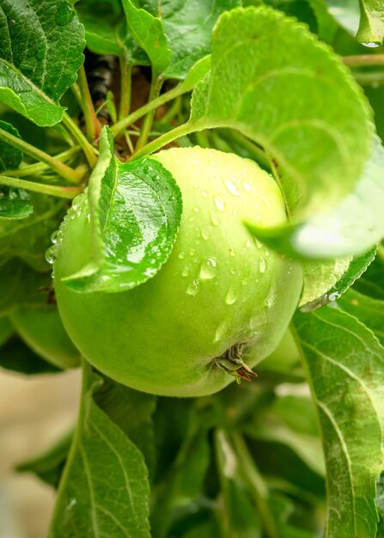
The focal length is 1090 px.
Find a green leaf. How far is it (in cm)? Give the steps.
Pixel: (273, 113)
Edges: (222, 16), (349, 190)
Size in the image = √((349 - 222)² + (190 - 16)²) = 215 px
Real size ≈ 4.6 cm
Distance = focal length · real size / size in the image = 1090 · 4.6 / 215 = 23.3 cm
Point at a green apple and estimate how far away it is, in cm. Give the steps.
Pixel: (192, 286)
Edges: (112, 377), (276, 183)
Size in the image = √((276 - 112)² + (377 - 183)²) = 254 px
Real size ≈ 6.5 cm
Distance = focal length · real size / size in the image = 1090 · 6.5 / 254 = 27.9 cm
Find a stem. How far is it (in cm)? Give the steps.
Pixel: (146, 109)
Edges: (112, 131), (182, 87)
Size in the image = √((182 - 112)² + (131 - 87)²) = 83 px
Real size ≈ 2.4 cm
Distance = focal length · real size / size in the image = 1090 · 2.4 / 83 = 31.5 cm
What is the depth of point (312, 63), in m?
0.232
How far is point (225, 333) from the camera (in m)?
0.282
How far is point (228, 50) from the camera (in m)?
0.257
